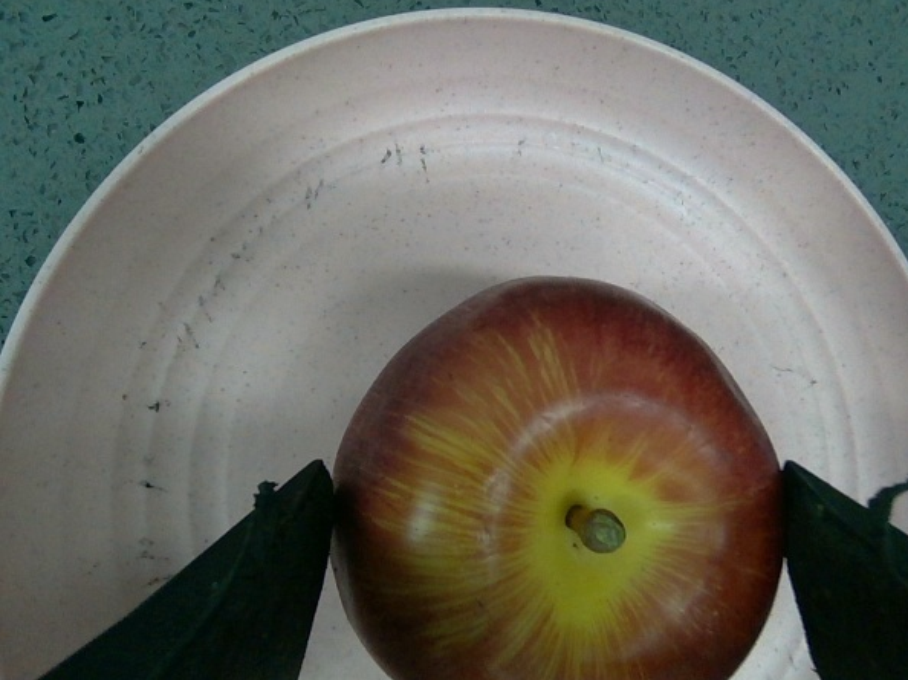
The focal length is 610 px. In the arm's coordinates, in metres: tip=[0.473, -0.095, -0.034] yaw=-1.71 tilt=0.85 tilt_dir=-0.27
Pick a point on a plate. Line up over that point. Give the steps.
Plate: pixel (395, 165)
Spot straight below the gripper: (549, 483)
Error right in the picture ≈ -0.030 m
Error up in the picture ≈ 0.083 m
Picture right, in the arm's axes = (cos(yaw), sin(yaw)) = (cos(-1.71), sin(-1.71)) = (-0.139, -0.990)
Picture up, in the arm's axes = (-sin(yaw), cos(yaw)) = (0.990, -0.139)
Move = error right · picture right + error up · picture up = -0.030 · (-0.139, -0.990) + 0.083 · (0.990, -0.139) = (0.086, 0.018) m
Target = tip + move = (0.473, -0.095) + (0.086, 0.018) = (0.559, -0.077) m
Length of the move = √(0.086² + 0.018²) = 0.088 m
Lined up already (within 0.02 m)? 0.088 ≥ 0.02, so no
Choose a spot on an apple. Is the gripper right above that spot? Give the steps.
Apple: pixel (558, 532)
Spot straight below the gripper: (549, 483)
Error right in the picture ≈ -0.003 m
Error up in the picture ≈ -0.009 m
Picture right, in the arm's axes = (cos(yaw), sin(yaw)) = (cos(-1.71), sin(-1.71)) = (-0.139, -0.990)
Picture up, in the arm's axes = (-sin(yaw), cos(yaw)) = (0.990, -0.139)
Move = error right · picture right + error up · picture up = -0.003 · (-0.139, -0.990) + (-0.009) · (0.990, -0.139) = (-0.008, 0.004) m
Target = tip + move = (0.473, -0.095) + (-0.008, 0.004) = (0.465, -0.091) m
Length of the move = √((-0.008)² + 0.004²) = 0.009 m
Lined up (within 0.02 m)? 0.009 < 0.02, so yes
